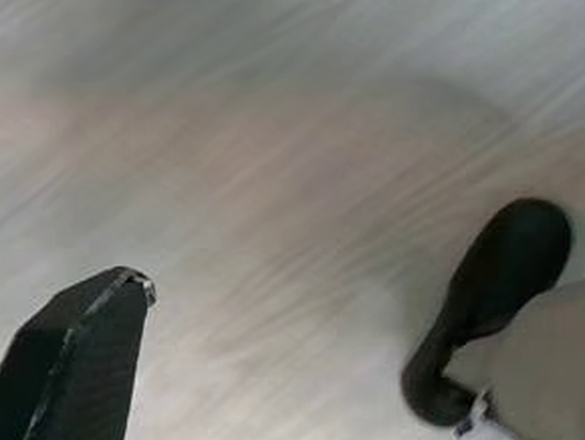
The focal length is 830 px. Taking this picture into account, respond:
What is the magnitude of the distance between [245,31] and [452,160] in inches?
6.82

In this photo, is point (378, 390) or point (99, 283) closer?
point (99, 283)

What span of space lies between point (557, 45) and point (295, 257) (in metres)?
0.239

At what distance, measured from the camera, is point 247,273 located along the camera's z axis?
1.943 ft

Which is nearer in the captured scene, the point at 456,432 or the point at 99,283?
the point at 99,283

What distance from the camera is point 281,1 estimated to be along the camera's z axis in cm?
57.8

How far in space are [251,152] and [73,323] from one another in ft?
1.654

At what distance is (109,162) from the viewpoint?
597 mm

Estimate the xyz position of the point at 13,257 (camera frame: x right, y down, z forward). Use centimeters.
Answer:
(-20.2, 2.7, 60.7)

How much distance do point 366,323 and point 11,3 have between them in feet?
1.129

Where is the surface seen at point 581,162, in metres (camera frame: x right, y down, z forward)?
(0.204, -0.041, 0.563)

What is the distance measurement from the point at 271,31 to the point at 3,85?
198 mm

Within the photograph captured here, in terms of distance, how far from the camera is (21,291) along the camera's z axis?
608 mm

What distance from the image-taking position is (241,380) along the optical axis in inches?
23.54

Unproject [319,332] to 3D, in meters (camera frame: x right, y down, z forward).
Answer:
(0.020, 0.081, 0.591)

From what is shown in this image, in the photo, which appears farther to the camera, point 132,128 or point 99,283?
point 132,128

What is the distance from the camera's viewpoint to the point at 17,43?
599mm

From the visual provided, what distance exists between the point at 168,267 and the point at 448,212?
8.07 inches

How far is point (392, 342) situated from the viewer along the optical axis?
588 mm

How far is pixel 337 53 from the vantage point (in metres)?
0.577

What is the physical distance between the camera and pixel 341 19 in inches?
22.65
